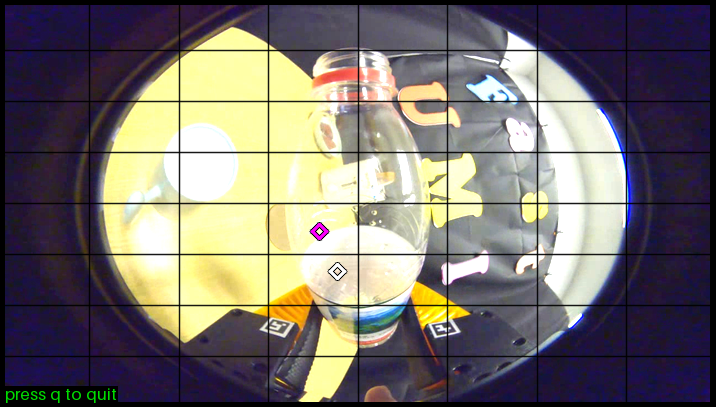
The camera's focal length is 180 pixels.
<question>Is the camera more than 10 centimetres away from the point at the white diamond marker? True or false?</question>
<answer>false</answer>
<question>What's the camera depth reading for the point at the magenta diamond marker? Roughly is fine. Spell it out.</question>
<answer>seven centimetres</answer>
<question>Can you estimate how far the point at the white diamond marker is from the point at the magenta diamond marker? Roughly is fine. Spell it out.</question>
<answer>two centimetres</answer>
